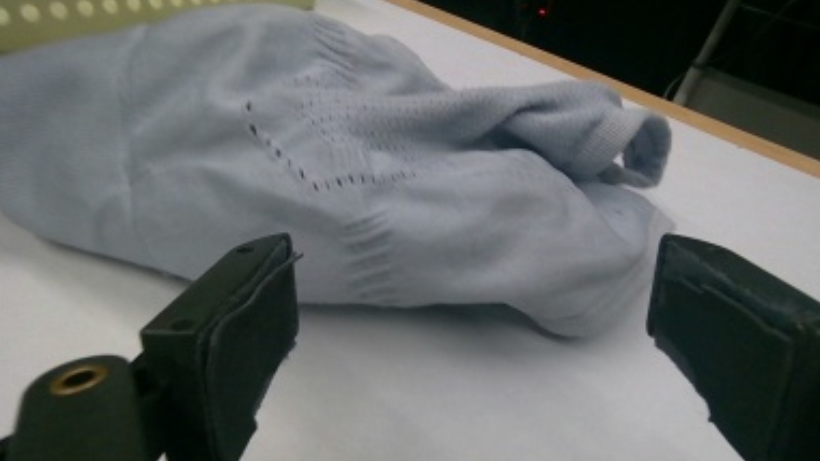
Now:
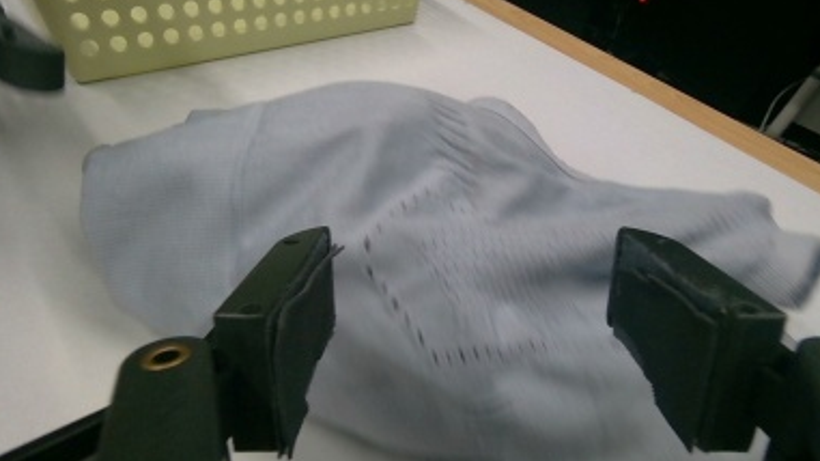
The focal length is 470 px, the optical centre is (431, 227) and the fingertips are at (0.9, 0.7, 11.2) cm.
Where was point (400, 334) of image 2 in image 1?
[283, 174]
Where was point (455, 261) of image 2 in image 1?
[329, 113]
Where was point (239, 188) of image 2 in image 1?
[127, 81]
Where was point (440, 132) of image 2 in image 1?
[319, 38]
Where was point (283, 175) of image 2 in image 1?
[169, 67]
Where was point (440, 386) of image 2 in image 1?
[322, 207]
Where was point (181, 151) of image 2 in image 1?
[66, 55]
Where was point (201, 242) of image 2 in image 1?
[92, 136]
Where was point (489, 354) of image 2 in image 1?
[364, 181]
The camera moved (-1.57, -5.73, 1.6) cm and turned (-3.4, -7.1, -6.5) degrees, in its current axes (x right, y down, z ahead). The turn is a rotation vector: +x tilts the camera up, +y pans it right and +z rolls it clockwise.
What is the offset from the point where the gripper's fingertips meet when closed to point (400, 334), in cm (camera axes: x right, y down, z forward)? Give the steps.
Match in image 1: (283, 174)
Lens distortion: small
With the camera's turn undone = (283, 174) rotated by (3.4, 7.1, 6.5) degrees = (352, 135)
Parallax in y = 135 - 334 = -199 px
Pixels from centre = 135 - 227 = -92 px
Depth = (focal length * move down - pixels from centre * move ahead) / parallax = (470 * (-5.73) - (-92) * 1.6) / (-199) = (-2693.1 - (-147.2)) / (-199) = -2545.9 / (-199) = 12.8 cm
Right of the camera = (x - centre x) * depth / focal length = (400 - 431) * 12.8 / 470 = -0.8 cm
Down from the camera = (y - centre y) * depth / focal length = (334 - 227) * 12.8 / 470 = 2.9 cm
From the fingertips = (right, down, depth) - fingertips = (-0.8, 2.9, 12.8) - (0.9, 0.7, 11.2) = (-1.7, 2.2, 1.6) cm
Between the fingers? no
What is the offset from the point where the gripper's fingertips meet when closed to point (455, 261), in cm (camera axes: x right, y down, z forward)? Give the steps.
Match in image 1: (329, 113)
Lens distortion: small
With the camera's turn undone = (329, 113) rotated by (3.4, 7.1, 6.5) degrees = (402, 78)
Parallax in y = 78 - 261 = -183 px
Pixels from centre = 78 - 227 = -149 px
Depth = (focal length * move down - pixels from centre * move ahead) / parallax = (470 * (-5.73) - (-149) * 1.6) / (-183) = (-2693.1 - (-238.4)) / (-183) = -2454.7 / (-183) = 13.4 cm
Right of the camera = (x - centre x) * depth / focal length = (455 - 431) * 13.4 / 470 = 0.7 cm
Down from the camera = (y - centre y) * depth / focal length = (261 - 227) * 13.4 / 470 = 1.0 cm
From the fingertips = (right, down, depth) - fingertips = (0.7, 1.0, 13.4) - (0.9, 0.7, 11.2) = (-0.2, 0.3, 2.2) cm
Between the fingers? no
